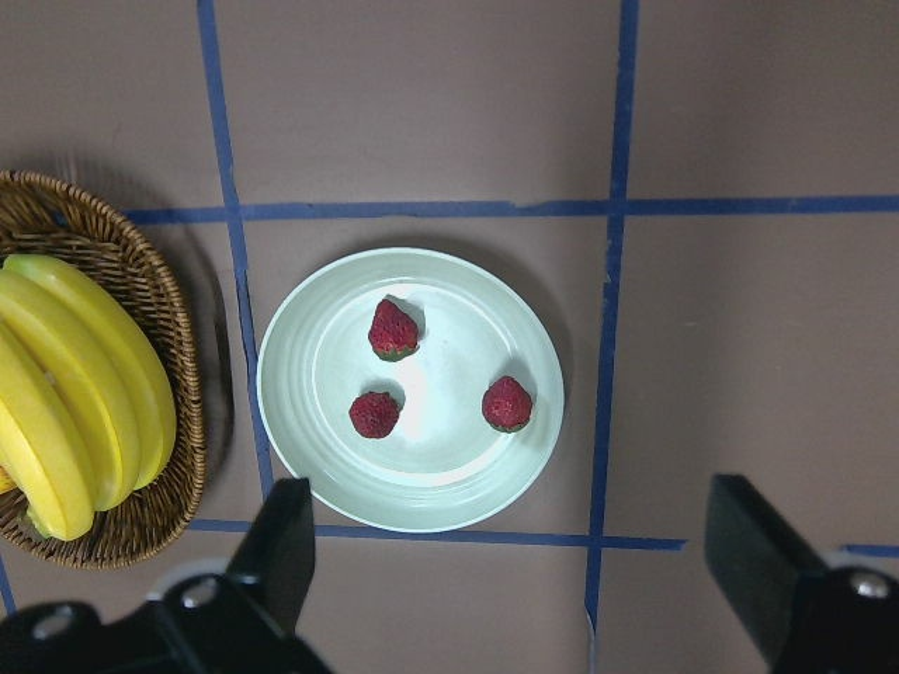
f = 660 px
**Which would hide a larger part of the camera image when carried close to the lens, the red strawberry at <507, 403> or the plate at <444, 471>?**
The plate.

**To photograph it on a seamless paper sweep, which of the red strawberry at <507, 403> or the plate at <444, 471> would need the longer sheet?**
The plate.

